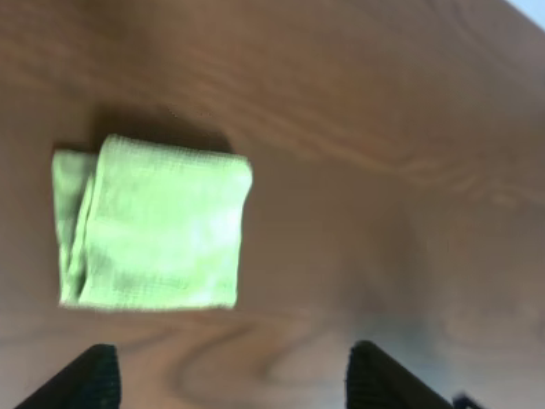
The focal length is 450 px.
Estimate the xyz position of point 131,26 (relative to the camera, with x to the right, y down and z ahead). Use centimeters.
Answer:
(-11.8, -14.9, 36.4)

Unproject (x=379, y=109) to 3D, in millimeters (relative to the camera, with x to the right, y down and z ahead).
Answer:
(130, -118, 570)

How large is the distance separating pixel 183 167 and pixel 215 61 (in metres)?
0.146

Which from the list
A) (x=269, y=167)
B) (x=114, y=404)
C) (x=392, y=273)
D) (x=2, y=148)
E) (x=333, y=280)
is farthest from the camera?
(x=392, y=273)

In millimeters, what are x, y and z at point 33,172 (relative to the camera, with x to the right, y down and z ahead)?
(-175, -23, 311)

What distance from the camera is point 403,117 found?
0.601m

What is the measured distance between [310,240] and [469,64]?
0.430 metres

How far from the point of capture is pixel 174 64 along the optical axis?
1.274 ft

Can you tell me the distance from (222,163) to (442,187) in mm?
417

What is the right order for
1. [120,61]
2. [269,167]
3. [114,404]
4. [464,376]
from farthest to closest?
[464,376]
[269,167]
[120,61]
[114,404]

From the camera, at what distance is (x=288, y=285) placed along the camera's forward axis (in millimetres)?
465

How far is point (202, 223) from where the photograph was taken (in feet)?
1.107

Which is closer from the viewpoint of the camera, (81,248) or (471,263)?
(81,248)

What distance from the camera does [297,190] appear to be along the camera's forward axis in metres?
0.478

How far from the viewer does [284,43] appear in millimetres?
473

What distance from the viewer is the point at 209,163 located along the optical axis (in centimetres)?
33.2

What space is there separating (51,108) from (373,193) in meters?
0.376

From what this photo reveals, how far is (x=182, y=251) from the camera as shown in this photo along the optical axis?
0.334 m

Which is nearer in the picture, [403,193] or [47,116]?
[47,116]

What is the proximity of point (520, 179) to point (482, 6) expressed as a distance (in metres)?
0.295

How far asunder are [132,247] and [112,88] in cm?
13.4

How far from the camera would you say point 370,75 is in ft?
1.845

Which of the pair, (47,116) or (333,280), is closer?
(47,116)
